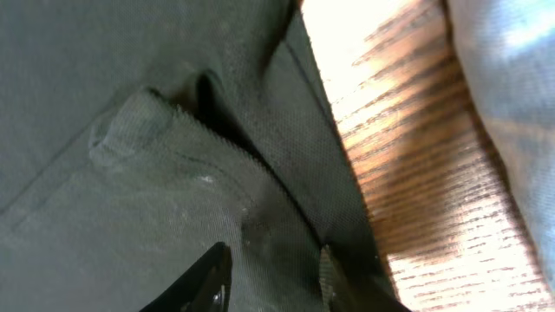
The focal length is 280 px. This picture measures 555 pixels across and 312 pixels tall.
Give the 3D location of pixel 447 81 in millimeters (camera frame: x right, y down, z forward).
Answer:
(44, -19, 70)

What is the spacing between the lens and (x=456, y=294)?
8.9 centimetres

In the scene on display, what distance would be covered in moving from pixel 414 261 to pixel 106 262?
14.4cm

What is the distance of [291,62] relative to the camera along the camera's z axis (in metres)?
0.081

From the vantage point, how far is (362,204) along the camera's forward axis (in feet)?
0.291

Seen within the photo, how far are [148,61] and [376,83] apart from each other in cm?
7.6

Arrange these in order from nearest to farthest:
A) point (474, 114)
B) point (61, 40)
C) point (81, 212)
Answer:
point (474, 114) < point (61, 40) < point (81, 212)

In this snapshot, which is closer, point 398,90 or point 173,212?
point 398,90

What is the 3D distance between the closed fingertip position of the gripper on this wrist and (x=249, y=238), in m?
0.013

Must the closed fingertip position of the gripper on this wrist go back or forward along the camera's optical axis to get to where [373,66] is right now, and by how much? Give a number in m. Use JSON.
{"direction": "back", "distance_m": 0.019}

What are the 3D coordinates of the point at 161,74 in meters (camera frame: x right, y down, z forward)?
(-0.039, -0.028, 0.097)

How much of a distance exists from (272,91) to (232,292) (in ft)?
0.282

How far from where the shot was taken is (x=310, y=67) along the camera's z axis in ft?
0.259

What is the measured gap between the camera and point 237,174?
0.094 meters

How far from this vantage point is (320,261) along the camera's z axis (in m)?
0.095

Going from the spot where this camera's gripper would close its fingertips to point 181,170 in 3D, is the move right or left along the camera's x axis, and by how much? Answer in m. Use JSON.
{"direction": "left", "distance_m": 0.033}

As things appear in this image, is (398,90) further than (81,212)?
No

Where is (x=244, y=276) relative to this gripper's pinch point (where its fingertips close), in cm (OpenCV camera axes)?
(-1.2, 1.3, 1.6)

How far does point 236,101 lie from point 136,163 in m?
0.048

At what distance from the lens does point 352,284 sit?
0.210 ft

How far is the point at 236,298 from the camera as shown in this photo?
11.9 cm

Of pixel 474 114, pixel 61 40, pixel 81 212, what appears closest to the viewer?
pixel 474 114

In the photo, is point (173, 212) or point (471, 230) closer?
point (471, 230)

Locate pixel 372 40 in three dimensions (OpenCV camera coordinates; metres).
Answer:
(0.026, -0.030, 0.073)

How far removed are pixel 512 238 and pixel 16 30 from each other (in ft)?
0.633

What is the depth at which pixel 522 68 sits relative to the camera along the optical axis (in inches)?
1.86

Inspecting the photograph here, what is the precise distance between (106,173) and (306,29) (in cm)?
10.0
